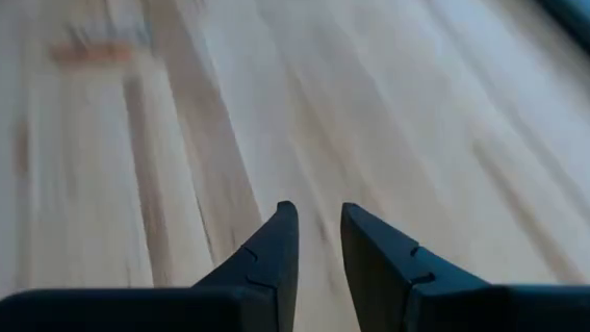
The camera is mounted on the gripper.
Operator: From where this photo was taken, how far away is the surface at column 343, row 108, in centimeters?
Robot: About 29.7cm
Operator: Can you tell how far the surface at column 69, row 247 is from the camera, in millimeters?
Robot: About 257mm
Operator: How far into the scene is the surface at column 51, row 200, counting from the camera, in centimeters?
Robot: About 27.3cm
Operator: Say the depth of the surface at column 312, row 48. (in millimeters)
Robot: About 327mm
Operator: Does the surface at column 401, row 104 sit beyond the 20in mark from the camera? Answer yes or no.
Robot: No
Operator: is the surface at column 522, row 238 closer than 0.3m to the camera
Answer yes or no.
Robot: Yes
